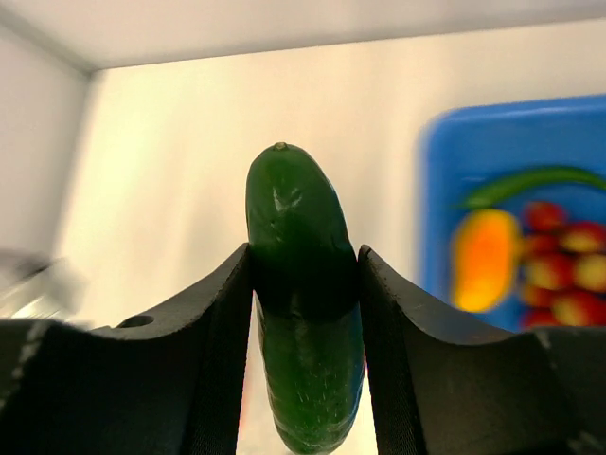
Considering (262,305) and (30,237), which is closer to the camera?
(262,305)

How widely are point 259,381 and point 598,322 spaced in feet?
1.38

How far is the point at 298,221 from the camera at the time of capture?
0.12 meters

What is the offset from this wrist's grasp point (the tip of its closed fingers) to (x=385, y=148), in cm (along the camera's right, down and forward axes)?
(12.5, -14.2, 39.7)

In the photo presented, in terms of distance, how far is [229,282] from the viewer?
117 millimetres

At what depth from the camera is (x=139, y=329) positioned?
0.07 m

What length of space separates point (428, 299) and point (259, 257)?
0.06m

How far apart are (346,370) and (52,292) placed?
19.4 cm

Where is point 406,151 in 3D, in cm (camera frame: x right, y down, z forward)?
(15.2, -11.9, 53.4)

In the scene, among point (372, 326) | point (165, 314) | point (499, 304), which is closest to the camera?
point (165, 314)

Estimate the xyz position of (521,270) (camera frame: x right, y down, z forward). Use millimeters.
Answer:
(256, 46, 421)

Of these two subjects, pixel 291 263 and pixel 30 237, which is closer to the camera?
pixel 291 263

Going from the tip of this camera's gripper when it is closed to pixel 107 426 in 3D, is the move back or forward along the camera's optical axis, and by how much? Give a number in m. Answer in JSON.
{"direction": "back", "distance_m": 0.097}

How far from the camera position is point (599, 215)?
0.41 meters

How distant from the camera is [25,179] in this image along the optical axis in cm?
70.4

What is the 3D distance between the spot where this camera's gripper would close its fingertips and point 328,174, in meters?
0.44

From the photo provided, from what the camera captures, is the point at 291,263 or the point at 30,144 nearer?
the point at 291,263

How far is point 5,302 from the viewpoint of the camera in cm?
21.1

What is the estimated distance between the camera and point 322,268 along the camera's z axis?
0.426ft

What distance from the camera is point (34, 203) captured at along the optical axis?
722 mm

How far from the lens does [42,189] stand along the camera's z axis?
733 millimetres

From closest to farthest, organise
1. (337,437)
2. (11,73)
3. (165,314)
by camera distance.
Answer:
(165,314), (337,437), (11,73)

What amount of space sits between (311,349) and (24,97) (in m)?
0.83

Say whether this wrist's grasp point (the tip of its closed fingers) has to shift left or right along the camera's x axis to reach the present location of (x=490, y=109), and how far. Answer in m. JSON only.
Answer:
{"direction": "right", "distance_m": 0.203}

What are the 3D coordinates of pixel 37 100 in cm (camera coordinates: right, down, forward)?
(-53.0, -26.2, 71.4)

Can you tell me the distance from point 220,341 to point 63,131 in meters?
0.86
